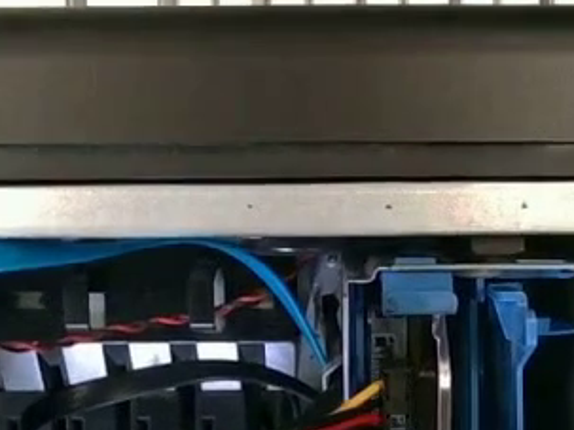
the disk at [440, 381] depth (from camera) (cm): 17
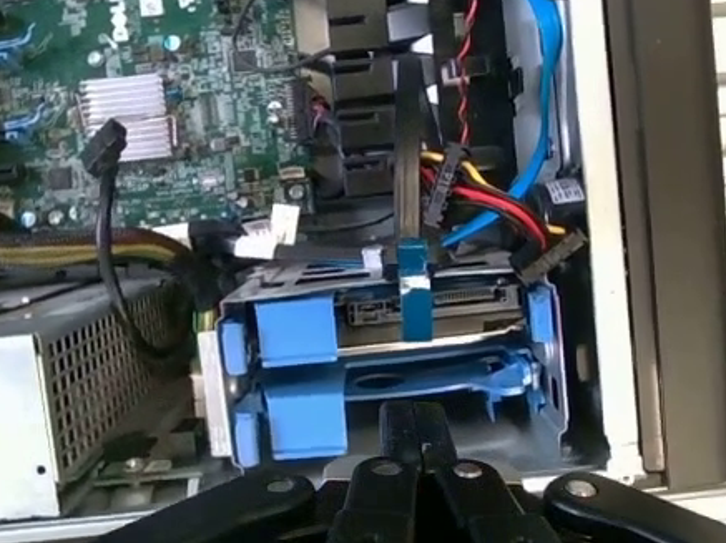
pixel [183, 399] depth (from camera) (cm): 30
